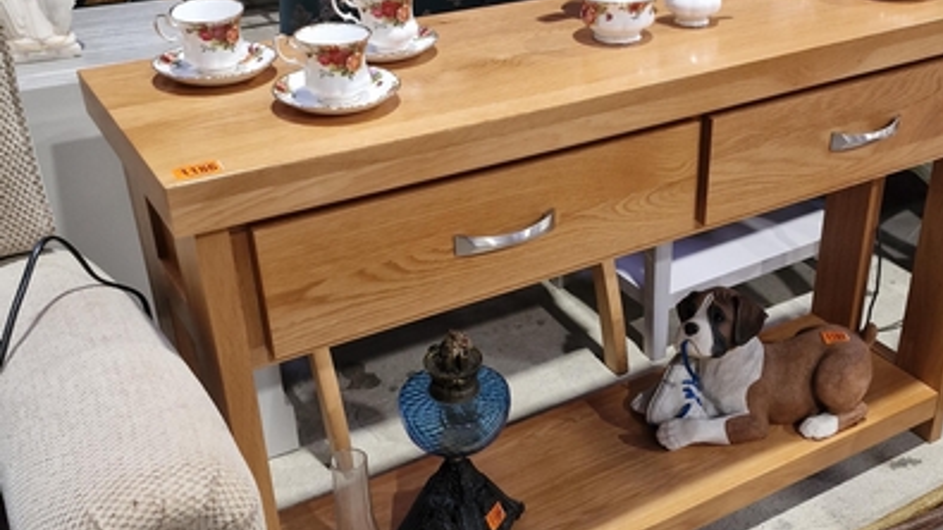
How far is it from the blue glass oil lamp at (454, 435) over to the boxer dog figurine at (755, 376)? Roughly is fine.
0.5 m

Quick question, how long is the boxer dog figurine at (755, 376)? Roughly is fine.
0.4 m

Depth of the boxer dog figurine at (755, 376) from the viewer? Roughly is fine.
2.5 m

